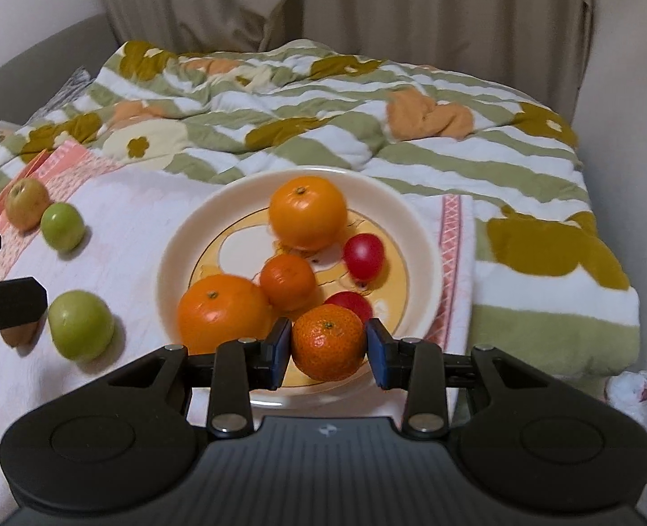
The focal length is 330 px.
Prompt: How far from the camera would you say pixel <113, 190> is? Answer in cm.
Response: 34.9 centimetres.

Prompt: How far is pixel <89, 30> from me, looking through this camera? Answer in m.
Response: 1.038 metres.

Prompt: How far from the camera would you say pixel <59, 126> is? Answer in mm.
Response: 819 millimetres.

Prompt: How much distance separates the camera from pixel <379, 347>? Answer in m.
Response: 0.113 metres.

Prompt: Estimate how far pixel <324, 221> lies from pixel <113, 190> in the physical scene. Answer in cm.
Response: 29.0 centimetres.

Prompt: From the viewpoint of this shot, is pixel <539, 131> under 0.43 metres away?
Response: Nope.

